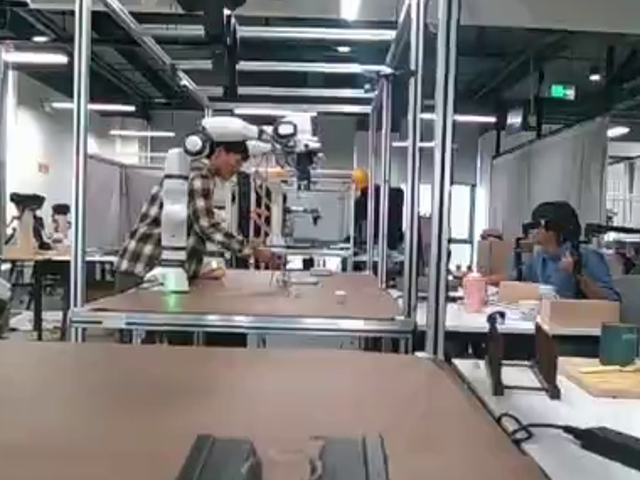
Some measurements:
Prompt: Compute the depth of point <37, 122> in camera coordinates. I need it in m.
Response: 6.42 m

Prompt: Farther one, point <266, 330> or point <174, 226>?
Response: Point <174, 226>

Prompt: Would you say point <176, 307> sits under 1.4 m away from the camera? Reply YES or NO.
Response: NO

